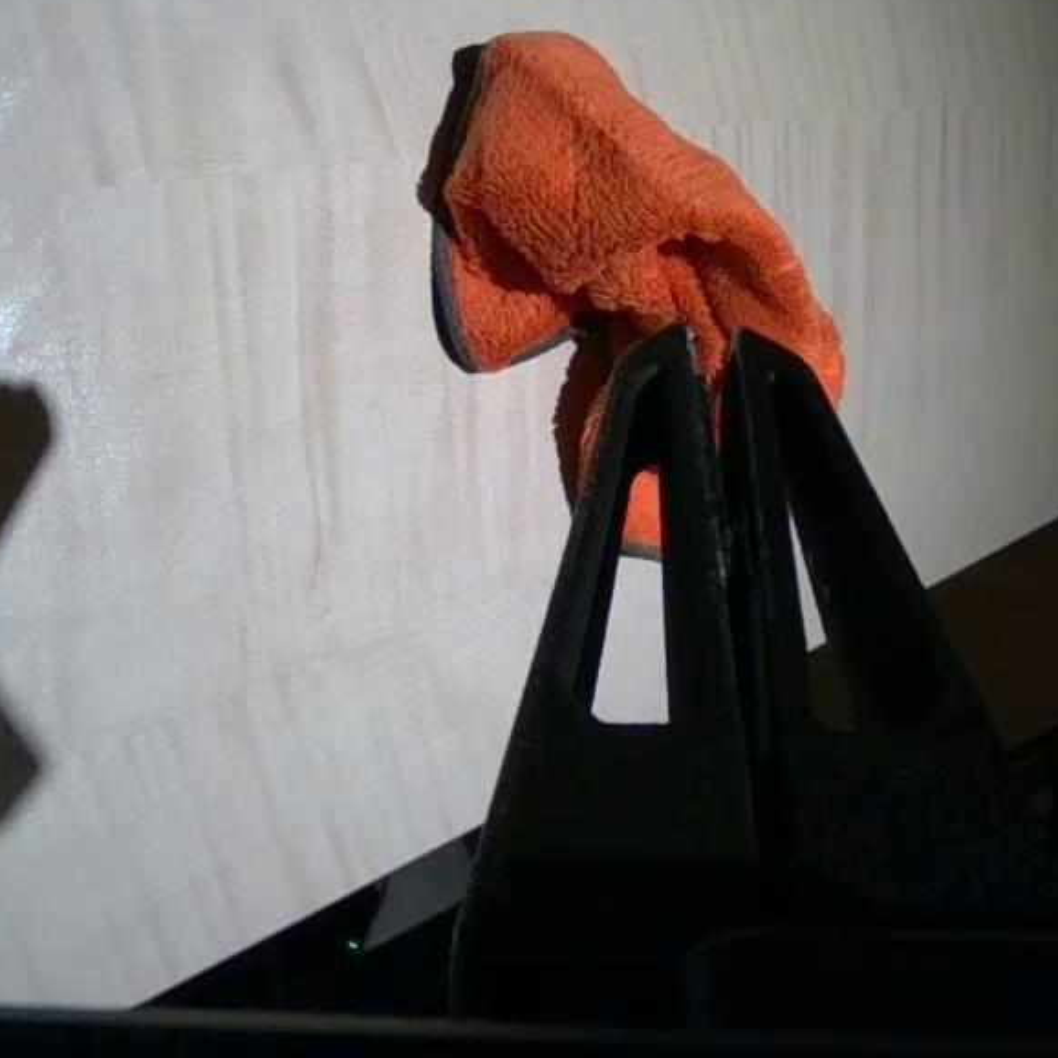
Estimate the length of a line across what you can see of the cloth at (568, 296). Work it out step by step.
Actual size: about 9.1 cm
Edges: (481, 373), (723, 163)
Apparent size = sqrt((723 - 481)^2 + (373 - 163)^2) = 320 px
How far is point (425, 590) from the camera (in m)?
0.35
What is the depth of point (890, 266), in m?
0.49
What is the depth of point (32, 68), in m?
0.27
